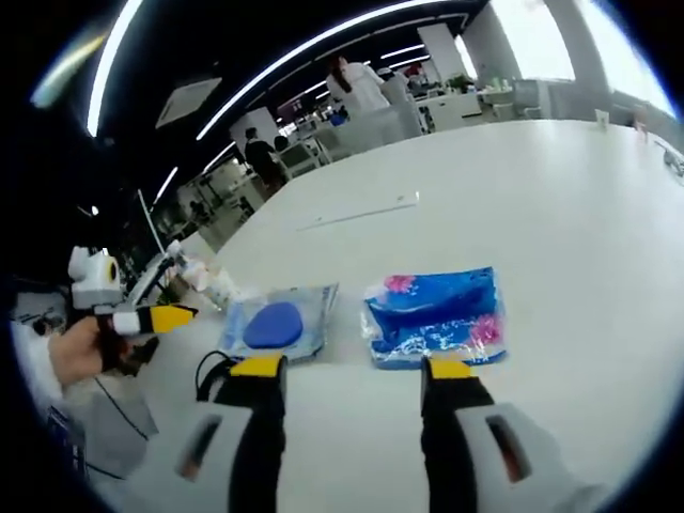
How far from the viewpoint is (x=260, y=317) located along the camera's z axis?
32.1 centimetres

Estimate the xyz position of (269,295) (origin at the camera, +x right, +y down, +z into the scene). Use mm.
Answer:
(-135, 58, 350)

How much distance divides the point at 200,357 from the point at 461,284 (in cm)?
44.9

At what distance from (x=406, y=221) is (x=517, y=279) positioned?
21.3cm

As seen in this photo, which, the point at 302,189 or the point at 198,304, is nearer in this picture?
the point at 198,304

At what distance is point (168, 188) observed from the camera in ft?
12.669

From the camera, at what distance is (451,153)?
21.08 inches

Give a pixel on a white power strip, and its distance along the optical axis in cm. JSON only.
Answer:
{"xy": [358, 213], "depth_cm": 47.2}

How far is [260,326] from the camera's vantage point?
305mm

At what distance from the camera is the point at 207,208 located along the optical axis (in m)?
4.567

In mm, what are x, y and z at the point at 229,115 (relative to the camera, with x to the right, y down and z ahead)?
(-3064, -3609, 4116)

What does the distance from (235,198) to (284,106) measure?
2.290 m

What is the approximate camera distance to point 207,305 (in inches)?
18.50

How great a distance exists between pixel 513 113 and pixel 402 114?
2.014m

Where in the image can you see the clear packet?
(279, 323)

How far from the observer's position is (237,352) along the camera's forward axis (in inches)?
11.57

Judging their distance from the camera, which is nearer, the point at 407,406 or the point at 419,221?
the point at 407,406

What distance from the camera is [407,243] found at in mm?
327

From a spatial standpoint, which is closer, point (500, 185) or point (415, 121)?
point (500, 185)
